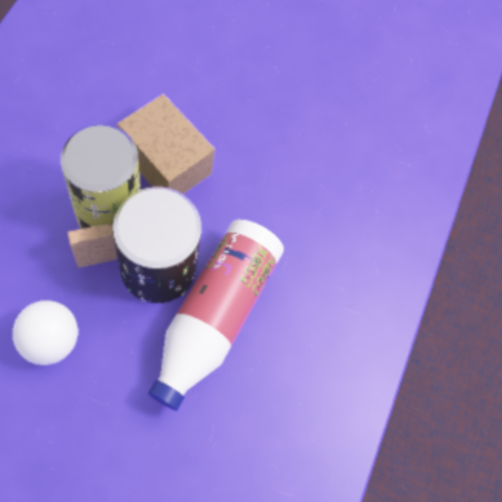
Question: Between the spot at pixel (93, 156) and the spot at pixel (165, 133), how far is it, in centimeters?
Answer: 11.3

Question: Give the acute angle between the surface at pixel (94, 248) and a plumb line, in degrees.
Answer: 0

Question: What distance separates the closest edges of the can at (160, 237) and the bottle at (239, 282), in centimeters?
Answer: 0.6

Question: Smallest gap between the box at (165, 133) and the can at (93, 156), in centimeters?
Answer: 2.0

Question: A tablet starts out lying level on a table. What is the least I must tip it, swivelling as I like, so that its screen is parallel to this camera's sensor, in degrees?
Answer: 22

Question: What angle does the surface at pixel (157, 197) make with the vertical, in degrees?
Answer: 87

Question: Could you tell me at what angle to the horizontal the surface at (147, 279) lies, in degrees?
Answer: 90

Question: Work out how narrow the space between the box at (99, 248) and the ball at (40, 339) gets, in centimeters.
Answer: 4.7

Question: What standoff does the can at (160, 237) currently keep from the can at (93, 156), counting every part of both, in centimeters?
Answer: 0.7

